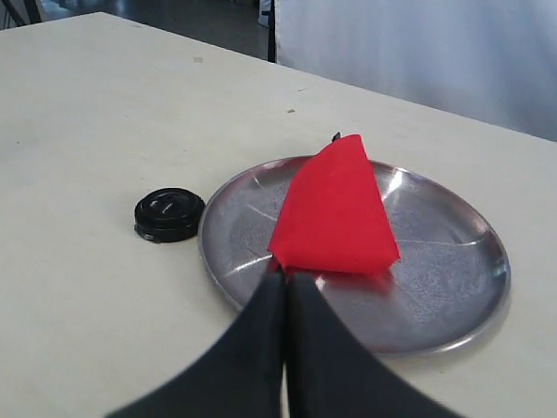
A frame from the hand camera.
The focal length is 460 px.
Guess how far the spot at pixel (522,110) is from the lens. 99.8 centimetres
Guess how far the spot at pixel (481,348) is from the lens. 33.9 centimetres
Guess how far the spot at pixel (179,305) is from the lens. 35.0 centimetres
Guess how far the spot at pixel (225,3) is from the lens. 380.0 centimetres
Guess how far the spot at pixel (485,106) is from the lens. 103.8 centimetres
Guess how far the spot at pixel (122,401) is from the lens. 28.7 centimetres
